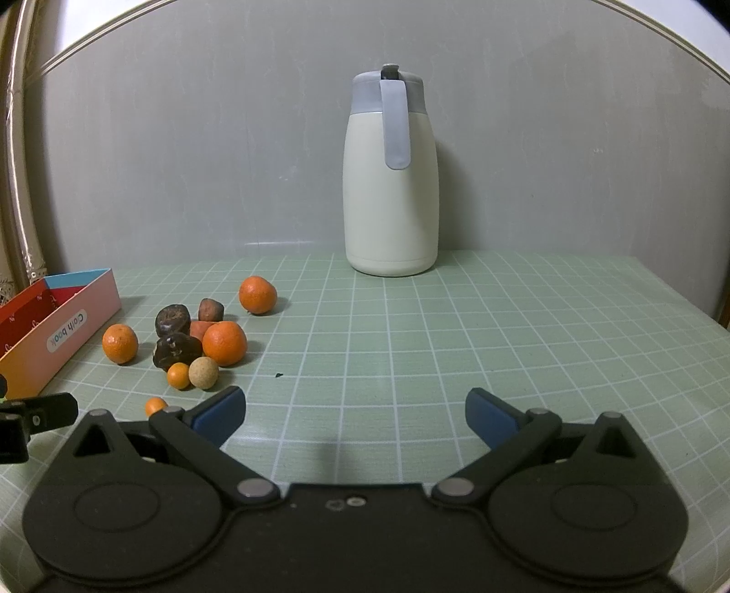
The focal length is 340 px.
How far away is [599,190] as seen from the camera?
18.43 inches

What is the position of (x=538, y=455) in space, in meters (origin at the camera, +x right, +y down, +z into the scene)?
(0.043, 0.035, 0.068)

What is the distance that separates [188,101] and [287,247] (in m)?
0.33

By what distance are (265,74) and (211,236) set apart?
0.30 m

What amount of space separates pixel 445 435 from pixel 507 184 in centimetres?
44.5

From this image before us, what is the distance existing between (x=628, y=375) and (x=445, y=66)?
18.99 inches

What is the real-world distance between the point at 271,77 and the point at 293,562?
583mm

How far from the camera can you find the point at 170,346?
0.24 m

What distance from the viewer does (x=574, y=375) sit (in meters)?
0.23

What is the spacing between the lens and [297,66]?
16.84 inches

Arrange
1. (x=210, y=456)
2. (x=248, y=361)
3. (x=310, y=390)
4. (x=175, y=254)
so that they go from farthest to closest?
(x=175, y=254)
(x=248, y=361)
(x=310, y=390)
(x=210, y=456)

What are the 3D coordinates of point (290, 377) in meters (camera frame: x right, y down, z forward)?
(-0.052, 0.053, 0.259)

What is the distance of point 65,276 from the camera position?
1.185 feet

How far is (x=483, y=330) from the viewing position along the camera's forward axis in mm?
309

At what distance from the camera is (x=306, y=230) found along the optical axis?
1.798 feet

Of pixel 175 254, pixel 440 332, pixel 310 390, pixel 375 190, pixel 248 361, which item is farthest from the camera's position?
pixel 175 254

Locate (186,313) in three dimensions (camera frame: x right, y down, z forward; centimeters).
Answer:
(-17.6, 0.4, 31.9)

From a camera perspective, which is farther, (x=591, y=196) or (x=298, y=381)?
(x=591, y=196)

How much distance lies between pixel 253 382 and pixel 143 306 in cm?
25.0

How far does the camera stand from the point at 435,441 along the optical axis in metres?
0.20

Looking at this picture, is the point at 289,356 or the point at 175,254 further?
the point at 175,254

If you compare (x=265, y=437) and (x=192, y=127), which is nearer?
(x=265, y=437)

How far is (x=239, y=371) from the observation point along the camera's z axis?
0.27 meters
